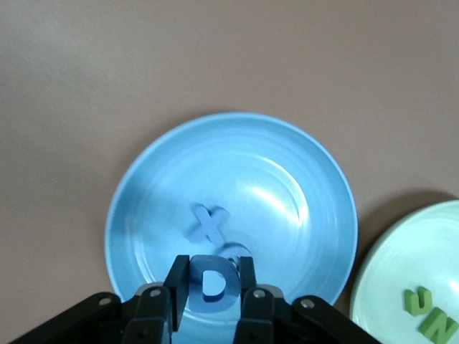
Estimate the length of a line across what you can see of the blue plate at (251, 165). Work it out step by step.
Physical span ≈ 18.5 cm
Edges: (111, 205), (355, 209)
Apparent span = √((355 − 111)² + (209 − 205)²) = 244 px
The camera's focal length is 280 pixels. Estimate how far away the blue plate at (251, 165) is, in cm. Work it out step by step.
Distance from the camera = focal length × physical span ÷ apparent span = 280 × 18.5 ÷ 244 = 21.2 cm
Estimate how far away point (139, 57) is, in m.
0.211
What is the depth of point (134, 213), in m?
0.211
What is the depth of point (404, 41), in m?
0.243
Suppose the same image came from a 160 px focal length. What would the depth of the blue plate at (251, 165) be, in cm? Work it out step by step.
Distance from the camera = focal length × physical span ÷ apparent span = 160 × 18.5 ÷ 244 = 12.1 cm
